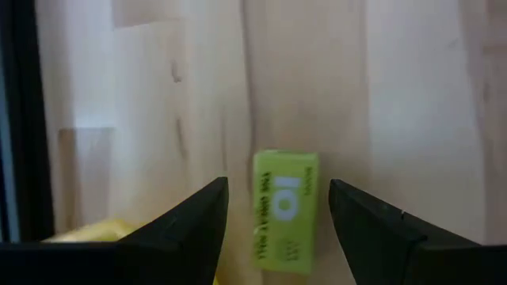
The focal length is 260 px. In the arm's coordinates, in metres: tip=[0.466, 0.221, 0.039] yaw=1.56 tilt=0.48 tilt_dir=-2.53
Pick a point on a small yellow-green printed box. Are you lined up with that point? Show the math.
Small yellow-green printed box: pixel (286, 170)
Where the gripper would land: (280, 189)
Offset right in the image ≈ 0.003 m
Offset up in the image ≈ 0.008 m
Image right, in the arm's axes = (cos(yaw), sin(yaw)) = (cos(1.56), sin(1.56)) = (0.011, 1.000)
Image up, in the arm's axes = (-sin(yaw), cos(yaw)) = (-1.000, 0.011)
Move = offset right · image right + offset up · image up = 0.003 · (0.011, 1.000) + 0.008 · (-1.000, 0.011) = (-0.008, 0.003) m
Target = tip + move = (0.466, 0.221) + (-0.008, 0.003) = (0.458, 0.224) m
Distance to move = √((-0.008)² + 0.003²) = 0.009 m
Lined up (within 0.02 m)? 0.009 < 0.02, so yes
